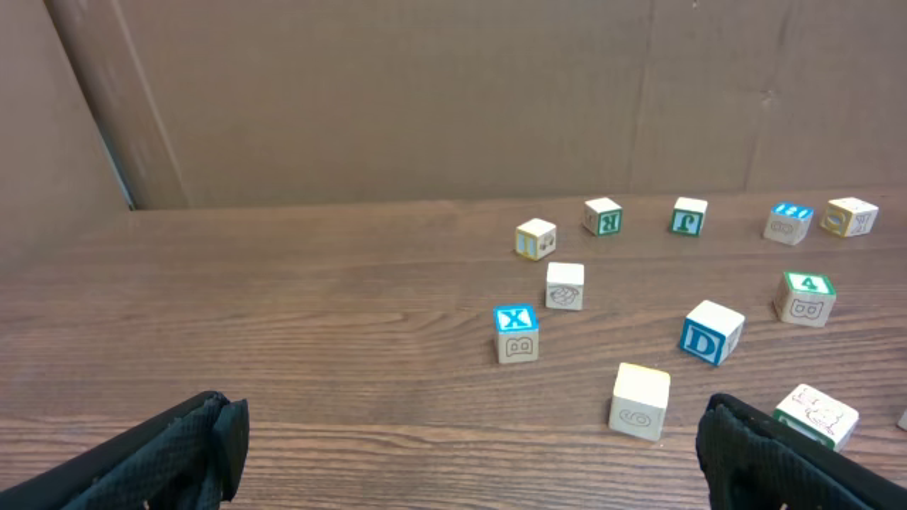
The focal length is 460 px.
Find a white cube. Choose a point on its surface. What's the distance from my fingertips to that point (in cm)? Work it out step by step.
Where the fingertips would meet: at (450, 418), depth ~ 9.5 cm
White cube: at (564, 281), depth ~ 38.0 cm
Ahead = object depth - fingertip depth = 38.0 - 9.5 = 28.5 cm
Right of the fingertips ~ 9.1 cm
Down from the fingertips ~ -1.3 cm
Straight-line distance = sqrt(ahead**2 + right**2 + down**2) = sqrt(28.5**2 + 9.1**2 + (-1.3)**2) = 29.9 cm
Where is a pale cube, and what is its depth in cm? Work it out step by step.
Location: (644, 383)
Edge pixels: (632, 434), (647, 368)
Span in the image = sqrt((647 - 632)**2 + (434 - 368)**2) = 68 px
True span ~ 4.1 cm
Depth = focal length * true span / span in the image = 460 * 4.1 / 68 = 27.7 cm
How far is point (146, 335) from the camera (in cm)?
40.7
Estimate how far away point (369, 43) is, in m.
0.543
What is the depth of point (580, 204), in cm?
58.0
